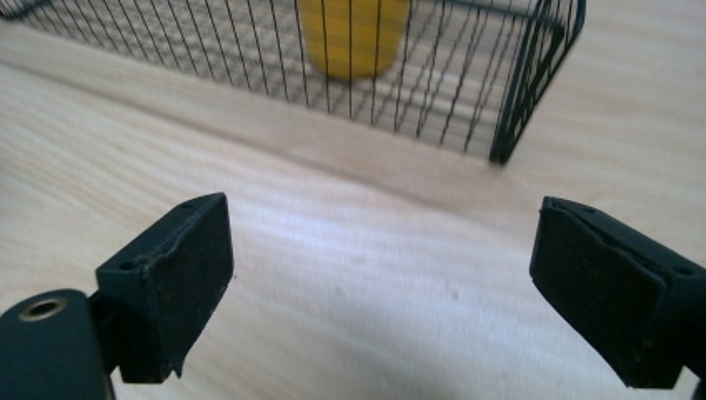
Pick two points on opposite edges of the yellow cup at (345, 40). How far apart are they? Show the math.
True size ≈ 5.7 cm
Opposite edges: (305, 40), (400, 40)
Size in the image = 400 − 305 = 95 px
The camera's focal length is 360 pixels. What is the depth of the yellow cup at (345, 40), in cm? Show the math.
Distance from the camera = focal length × true size / size in the image = 360 × 5.7 / 95 = 21.6 cm
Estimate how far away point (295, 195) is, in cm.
17.8
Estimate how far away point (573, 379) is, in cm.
13.1
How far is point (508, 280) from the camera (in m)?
0.152
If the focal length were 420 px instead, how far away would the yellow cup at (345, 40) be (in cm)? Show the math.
Distance from the camera = focal length × true size / size in the image = 420 × 5.7 / 95 = 25.2 cm
